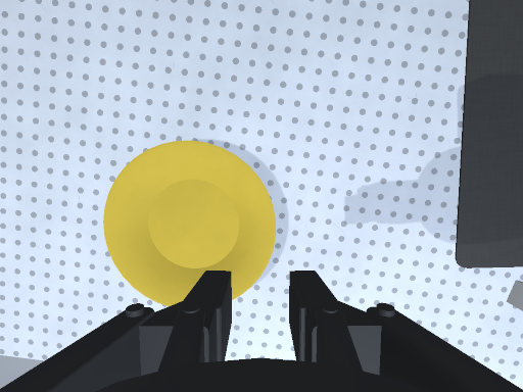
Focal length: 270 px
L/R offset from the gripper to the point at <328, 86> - Right by 2 inches.
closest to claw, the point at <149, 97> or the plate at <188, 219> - The plate.
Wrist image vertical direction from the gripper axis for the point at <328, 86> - Up.
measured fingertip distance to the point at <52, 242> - 9 inches.
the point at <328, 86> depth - 9 inches.
